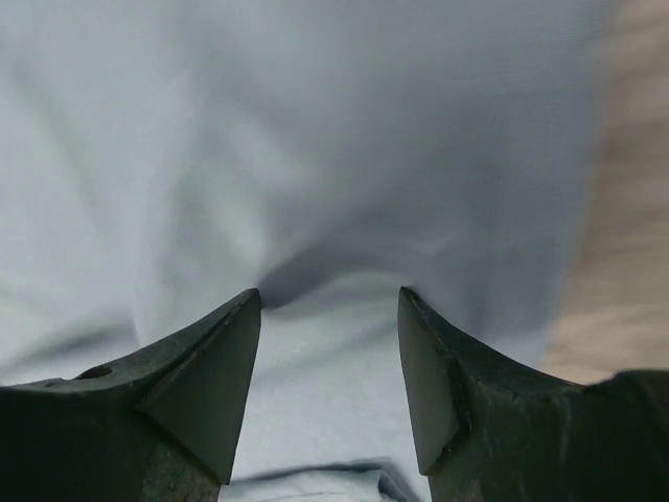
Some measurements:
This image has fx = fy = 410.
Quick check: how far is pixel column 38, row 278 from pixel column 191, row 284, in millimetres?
96
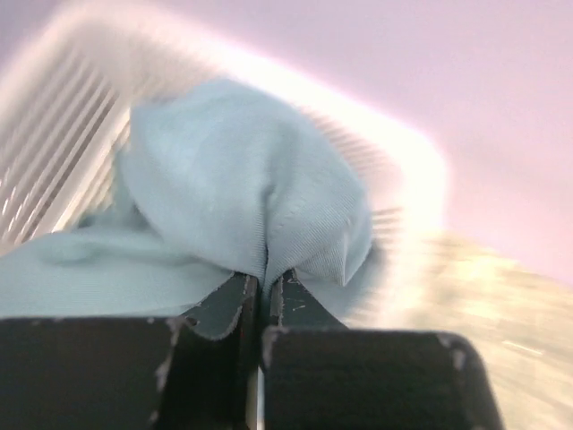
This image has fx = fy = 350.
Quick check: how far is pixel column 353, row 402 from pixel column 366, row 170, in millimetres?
330
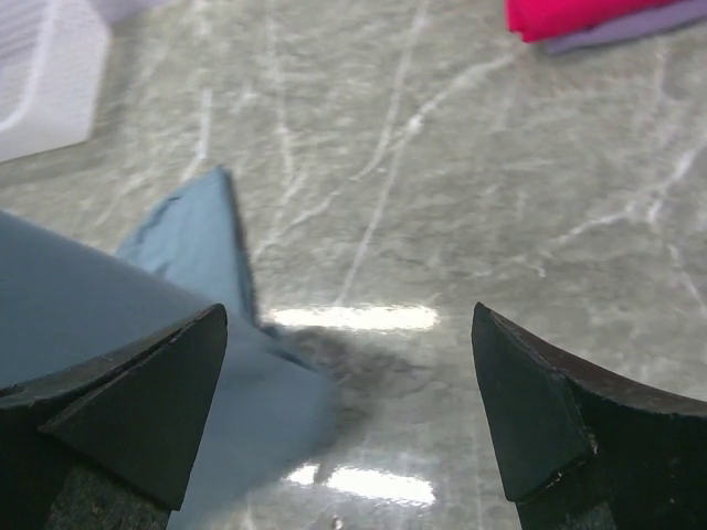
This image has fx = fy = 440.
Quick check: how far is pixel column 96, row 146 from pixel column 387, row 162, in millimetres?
445
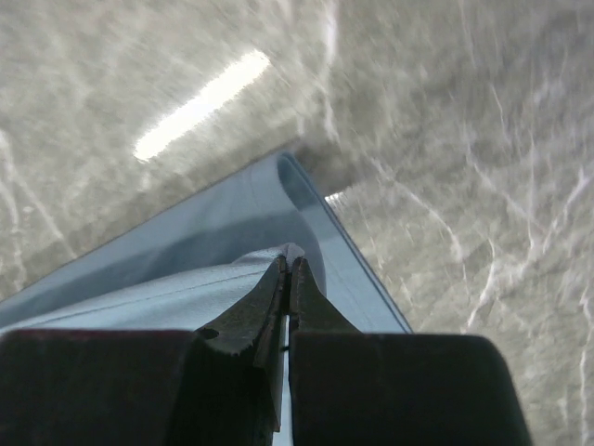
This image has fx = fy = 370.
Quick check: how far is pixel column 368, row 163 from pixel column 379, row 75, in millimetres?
45
